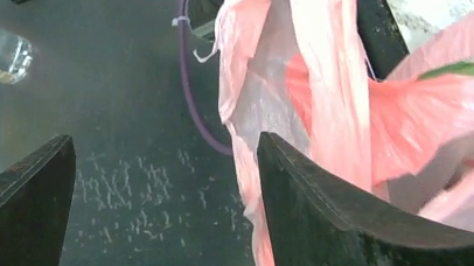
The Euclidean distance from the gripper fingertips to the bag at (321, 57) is 0.06 m.
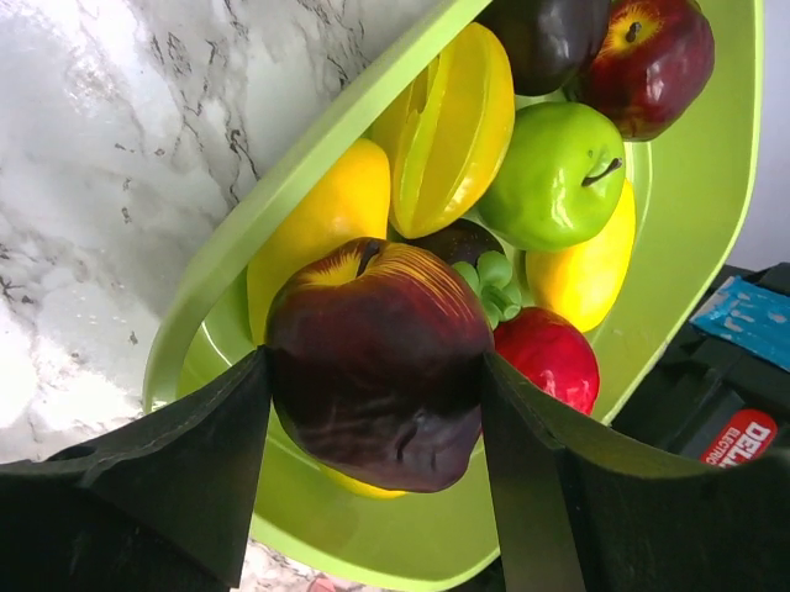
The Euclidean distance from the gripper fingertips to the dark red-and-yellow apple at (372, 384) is 0.02 m.
